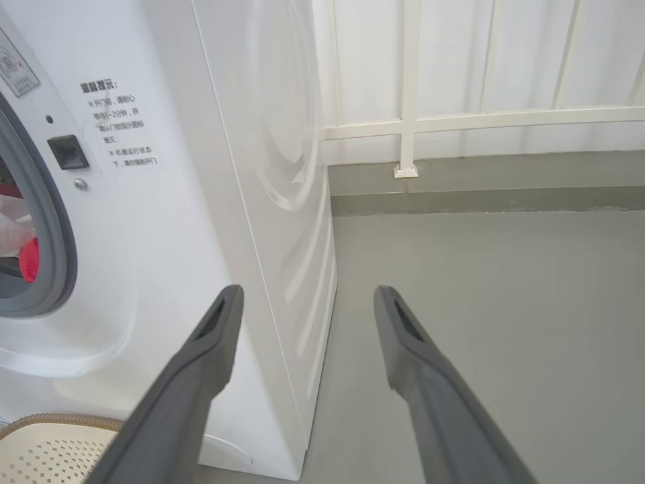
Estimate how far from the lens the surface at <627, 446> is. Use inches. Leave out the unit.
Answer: 17.8
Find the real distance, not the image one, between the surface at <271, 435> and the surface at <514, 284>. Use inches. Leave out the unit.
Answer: 25.8
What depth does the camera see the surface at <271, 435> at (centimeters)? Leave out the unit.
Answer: 35.2
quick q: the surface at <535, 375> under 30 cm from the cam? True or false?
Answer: false
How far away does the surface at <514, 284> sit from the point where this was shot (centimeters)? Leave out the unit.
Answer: 76.9
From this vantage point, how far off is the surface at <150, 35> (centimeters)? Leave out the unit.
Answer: 15.6
